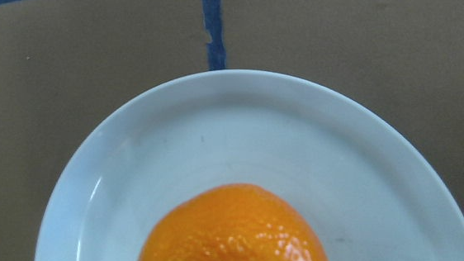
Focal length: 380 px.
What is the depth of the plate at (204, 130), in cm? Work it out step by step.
Actual span ≈ 16.6 cm
Edge pixels: (62, 173), (436, 173)
Span in pixels = 436 − 62 = 374 px
Distance from the camera = focal length × actual span ÷ span in pixels = 380 × 16.6 ÷ 374 = 16.9 cm
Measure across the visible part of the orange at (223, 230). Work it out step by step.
Actual span ≈ 6.3 cm
Edge pixels: (152, 230), (312, 230)
Span in pixels = 312 − 152 = 160 px
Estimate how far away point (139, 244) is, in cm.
19.0
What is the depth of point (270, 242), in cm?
13.1
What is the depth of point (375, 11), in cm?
17.9
